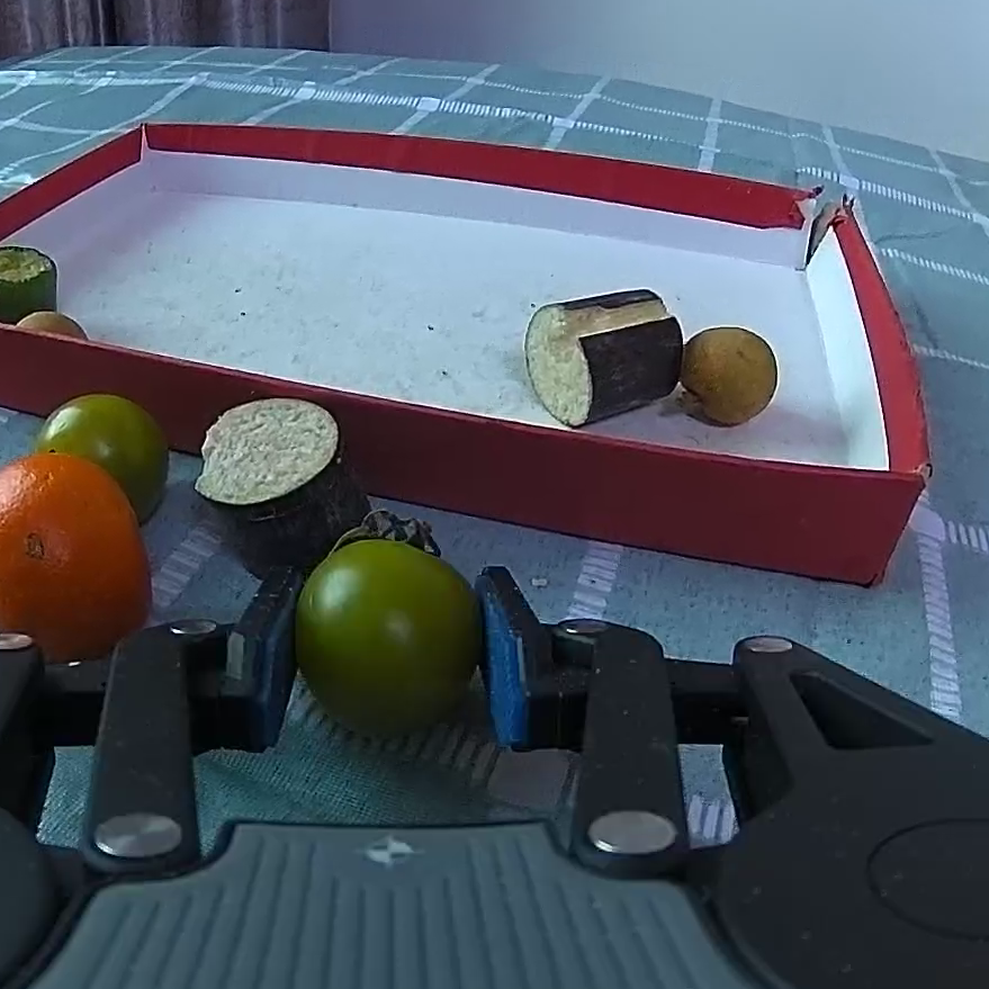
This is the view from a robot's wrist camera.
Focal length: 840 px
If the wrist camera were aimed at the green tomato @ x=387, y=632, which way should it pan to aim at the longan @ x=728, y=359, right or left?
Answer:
Right.
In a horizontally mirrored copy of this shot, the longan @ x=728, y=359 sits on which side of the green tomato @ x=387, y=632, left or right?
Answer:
Left.
